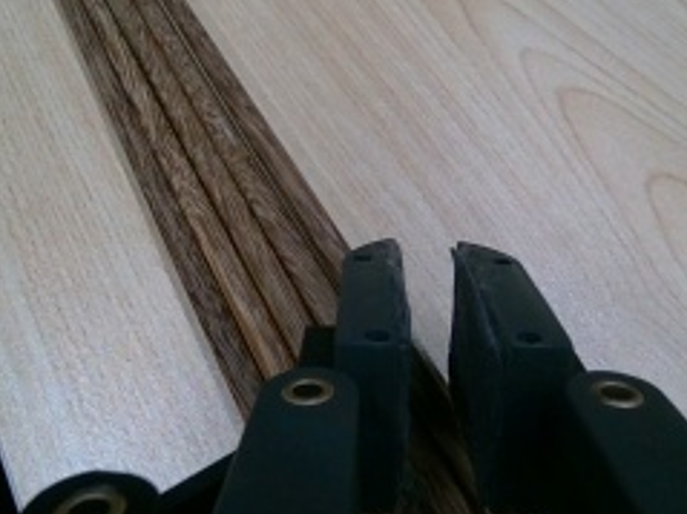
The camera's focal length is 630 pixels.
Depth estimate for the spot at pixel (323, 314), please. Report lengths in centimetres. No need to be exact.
12 centimetres

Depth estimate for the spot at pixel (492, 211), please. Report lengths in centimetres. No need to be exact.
13 centimetres

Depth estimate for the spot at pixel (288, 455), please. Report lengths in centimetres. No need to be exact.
6 centimetres

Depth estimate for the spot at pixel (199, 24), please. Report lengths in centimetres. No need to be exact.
16 centimetres

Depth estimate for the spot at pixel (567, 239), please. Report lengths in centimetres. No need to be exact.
13 centimetres

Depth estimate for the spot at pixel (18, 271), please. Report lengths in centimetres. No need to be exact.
13 centimetres

